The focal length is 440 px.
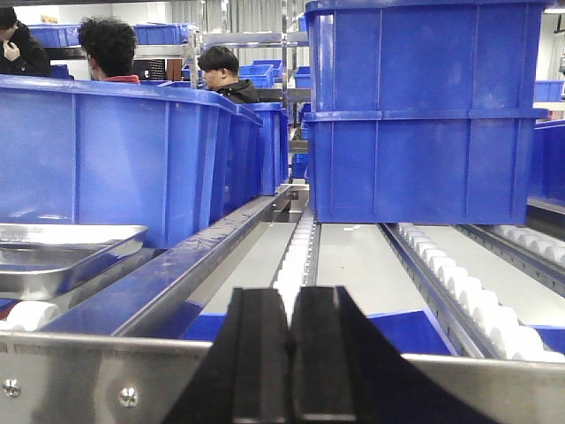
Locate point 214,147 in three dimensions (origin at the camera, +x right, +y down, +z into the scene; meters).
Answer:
(-0.077, -0.058, 0.495)

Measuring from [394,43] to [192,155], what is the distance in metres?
0.38

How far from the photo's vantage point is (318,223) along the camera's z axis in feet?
2.40

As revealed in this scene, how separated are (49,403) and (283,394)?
0.15 m

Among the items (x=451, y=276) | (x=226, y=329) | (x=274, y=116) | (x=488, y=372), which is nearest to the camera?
(x=226, y=329)

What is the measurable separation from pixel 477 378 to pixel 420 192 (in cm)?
55.1

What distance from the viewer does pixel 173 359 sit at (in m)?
0.18

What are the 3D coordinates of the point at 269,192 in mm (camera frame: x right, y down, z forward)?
(-26, -12, 840)

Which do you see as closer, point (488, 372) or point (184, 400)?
point (184, 400)

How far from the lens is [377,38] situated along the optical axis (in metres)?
0.66

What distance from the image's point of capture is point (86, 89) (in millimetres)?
443

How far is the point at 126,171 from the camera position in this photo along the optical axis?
0.46m

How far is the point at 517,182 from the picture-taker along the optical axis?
0.68 m

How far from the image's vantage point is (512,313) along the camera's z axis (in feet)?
1.02

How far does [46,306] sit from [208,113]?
10.11 inches

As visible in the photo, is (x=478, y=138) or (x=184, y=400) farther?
(x=478, y=138)

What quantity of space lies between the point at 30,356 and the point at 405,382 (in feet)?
0.56

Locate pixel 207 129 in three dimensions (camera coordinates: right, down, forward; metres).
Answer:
(-0.084, -0.077, 0.485)

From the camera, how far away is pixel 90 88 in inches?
17.44

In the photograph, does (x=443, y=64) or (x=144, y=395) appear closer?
(x=144, y=395)

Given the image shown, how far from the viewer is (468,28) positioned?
0.64 m

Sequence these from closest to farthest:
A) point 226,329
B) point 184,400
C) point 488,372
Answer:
point 184,400, point 226,329, point 488,372

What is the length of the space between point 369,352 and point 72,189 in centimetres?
44.5
